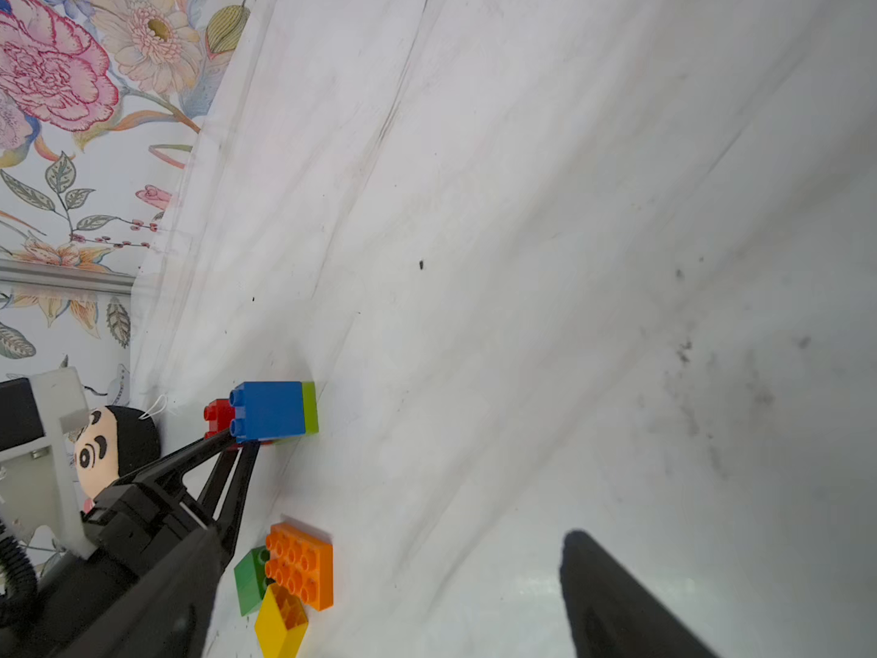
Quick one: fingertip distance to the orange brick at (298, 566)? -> 18.5 centimetres
